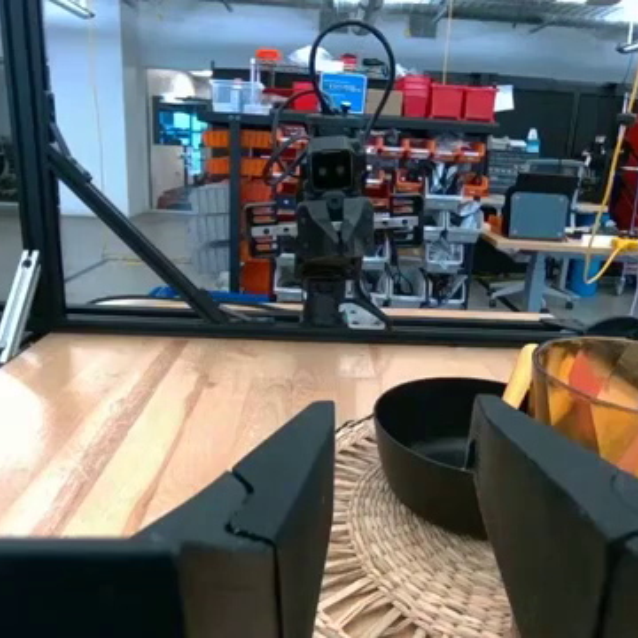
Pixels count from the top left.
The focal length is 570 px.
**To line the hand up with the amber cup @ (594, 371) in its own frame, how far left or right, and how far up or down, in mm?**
112 mm right / 65 mm down.

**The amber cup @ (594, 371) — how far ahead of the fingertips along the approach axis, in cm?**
Approximately 15.6 cm.

